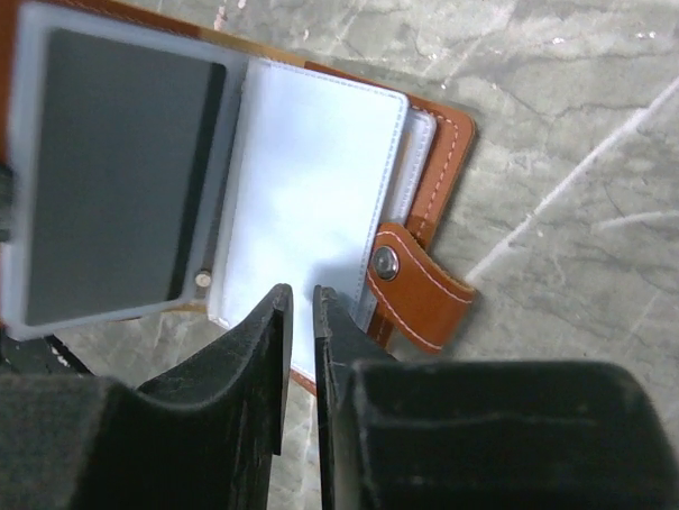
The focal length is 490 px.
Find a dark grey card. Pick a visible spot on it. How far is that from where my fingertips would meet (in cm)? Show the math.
Where the fingertips would meet: pixel (303, 299), depth ≈ 14.9 cm
Dark grey card: pixel (132, 94), depth ≈ 13.4 cm
Ahead = object depth − fingertip depth = 13.4 − 14.9 = -1.5 cm
Right of the fingertips ≈ -4.6 cm
Down from the fingertips ≈ -5.8 cm
Total distance = √(ahead² + right² + down²) = √((-1.5)² + (-4.6)² + (-5.8)²) = 7.6 cm
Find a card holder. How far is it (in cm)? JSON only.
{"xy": [453, 297], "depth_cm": 12.7}
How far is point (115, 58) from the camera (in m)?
0.127
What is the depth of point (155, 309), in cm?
17.2
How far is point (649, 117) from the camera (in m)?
0.108
